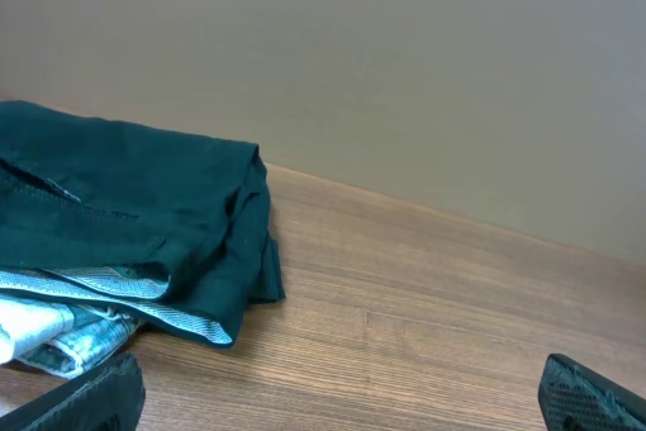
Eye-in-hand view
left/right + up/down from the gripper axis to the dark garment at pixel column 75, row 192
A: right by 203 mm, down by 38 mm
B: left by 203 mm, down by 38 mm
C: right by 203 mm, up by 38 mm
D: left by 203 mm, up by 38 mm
B
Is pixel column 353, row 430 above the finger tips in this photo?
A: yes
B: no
B
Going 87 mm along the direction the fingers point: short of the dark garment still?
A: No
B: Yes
B
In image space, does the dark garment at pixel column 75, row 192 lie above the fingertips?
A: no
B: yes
B
